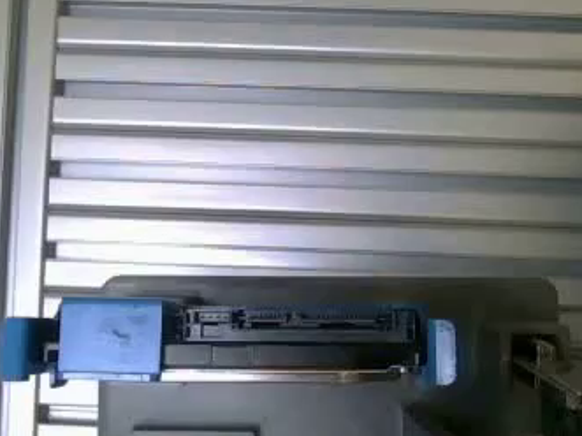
Q: distance camera the spot at (380,408)
Use centimetres.
A: Approx. 32.3 cm.
Q: distance camera the spot at (220,210)
Use centimetres.
A: Approx. 34.2 cm.
Q: distance camera the spot at (71,166)
Use centimetres.
A: Approx. 34.6 cm.
